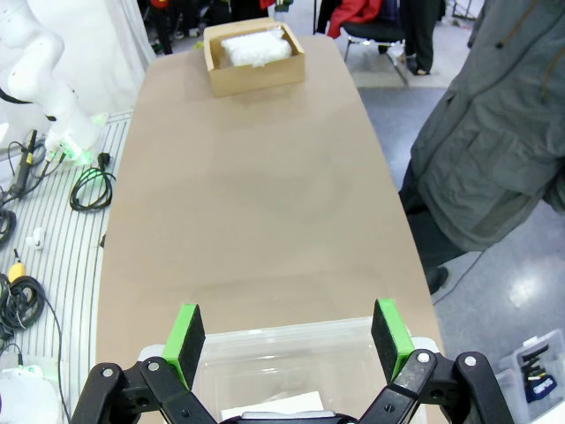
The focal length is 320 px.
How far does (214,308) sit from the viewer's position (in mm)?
514

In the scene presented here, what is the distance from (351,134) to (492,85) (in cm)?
33.1

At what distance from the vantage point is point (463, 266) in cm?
147.5

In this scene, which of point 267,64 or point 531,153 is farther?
point 267,64

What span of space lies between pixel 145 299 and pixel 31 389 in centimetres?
38.0

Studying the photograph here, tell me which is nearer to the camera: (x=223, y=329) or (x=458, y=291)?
(x=223, y=329)

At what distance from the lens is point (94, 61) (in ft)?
5.241

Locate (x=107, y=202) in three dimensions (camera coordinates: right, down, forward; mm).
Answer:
(-477, -42, 789)

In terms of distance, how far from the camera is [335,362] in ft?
1.519

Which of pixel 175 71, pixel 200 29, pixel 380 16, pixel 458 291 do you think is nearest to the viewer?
pixel 175 71

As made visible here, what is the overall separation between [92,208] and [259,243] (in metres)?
0.531

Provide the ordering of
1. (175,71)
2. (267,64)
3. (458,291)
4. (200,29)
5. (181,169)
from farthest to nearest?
1. (200,29)
2. (458,291)
3. (175,71)
4. (267,64)
5. (181,169)

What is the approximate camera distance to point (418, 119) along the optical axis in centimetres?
198.6

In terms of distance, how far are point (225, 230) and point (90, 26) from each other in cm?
171.2

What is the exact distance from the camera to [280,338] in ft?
1.320

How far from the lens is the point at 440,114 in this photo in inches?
25.07

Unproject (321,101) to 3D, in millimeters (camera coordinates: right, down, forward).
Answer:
(97, -290, 759)

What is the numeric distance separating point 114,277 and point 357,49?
2.621 metres

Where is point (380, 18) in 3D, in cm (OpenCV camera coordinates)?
(72.0, -145.8, 197.0)

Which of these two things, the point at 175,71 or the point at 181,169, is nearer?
the point at 181,169

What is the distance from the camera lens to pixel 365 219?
58.8 centimetres

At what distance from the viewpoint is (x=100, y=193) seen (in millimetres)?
813

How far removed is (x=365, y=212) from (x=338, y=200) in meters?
0.057
